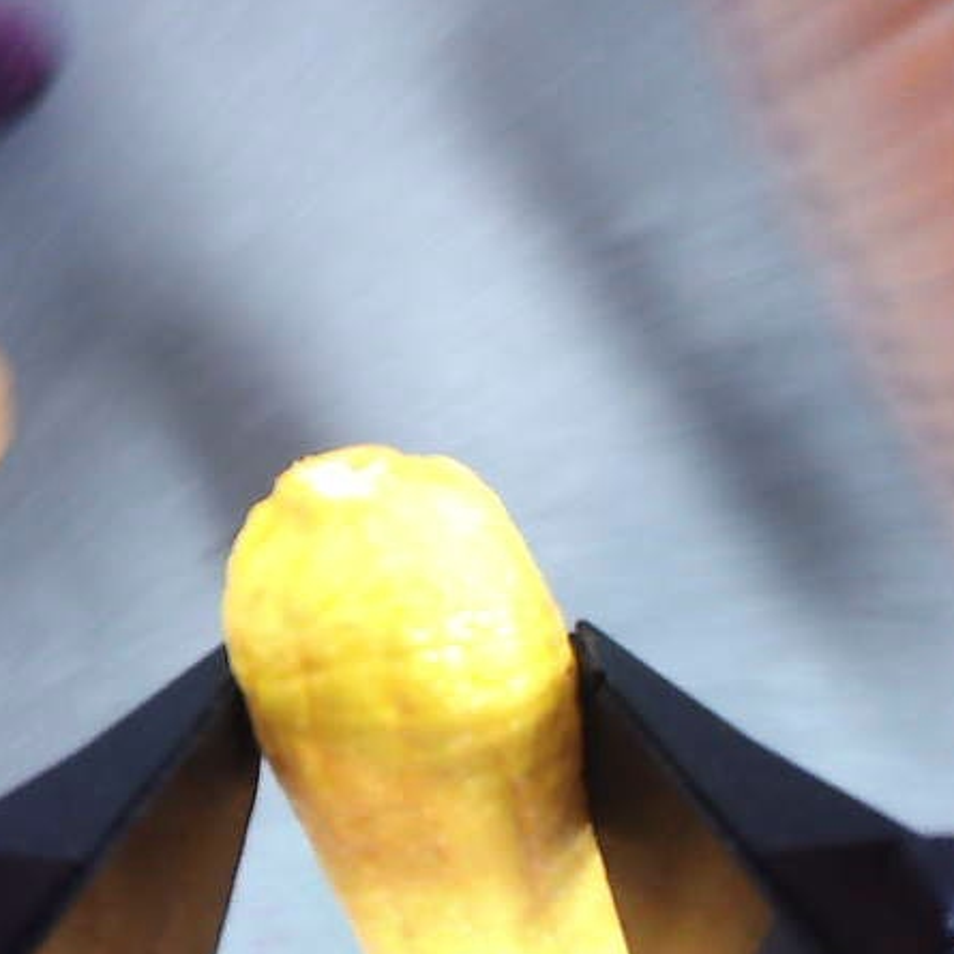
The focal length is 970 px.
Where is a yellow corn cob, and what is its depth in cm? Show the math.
Location: (399, 644)
Edges: (264, 749), (574, 692)
Size in the image = √((574 - 264)² + (749 - 692)²) = 315 px
Real size ≈ 3.5 cm
Depth = focal length × real size / size in the image = 970 × 3.5 / 315 = 10.8 cm
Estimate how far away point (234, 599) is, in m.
0.110
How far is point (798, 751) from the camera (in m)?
0.326
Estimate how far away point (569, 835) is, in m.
0.080
